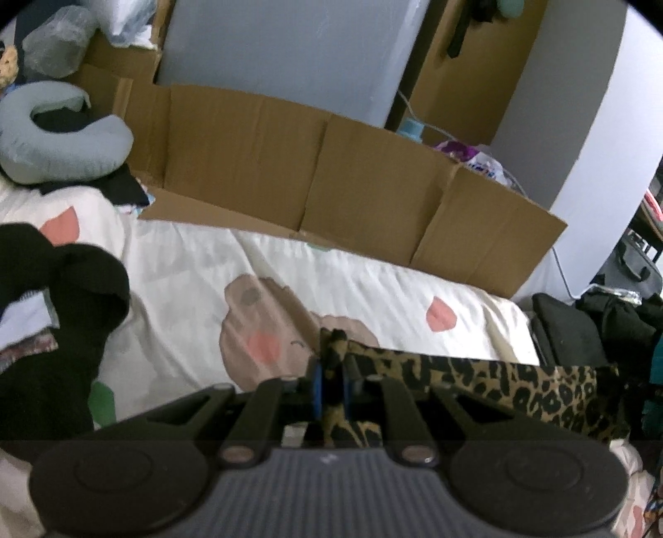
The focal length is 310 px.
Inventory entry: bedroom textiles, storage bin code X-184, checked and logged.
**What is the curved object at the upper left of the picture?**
A grey neck pillow

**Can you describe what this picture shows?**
A gripper reaches over a messy bed with a white printed sheet, where a leopard-print cloth, dark clothing and a grey neck pillow lie in front of some cardboard.

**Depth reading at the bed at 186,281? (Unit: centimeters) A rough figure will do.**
Around 35 cm.

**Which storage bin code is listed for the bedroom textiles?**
The listed storage bin code is X-184.

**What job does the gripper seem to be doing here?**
It seems to be handling a piece of fabric on the bed, perhaps to fold or tidy it.

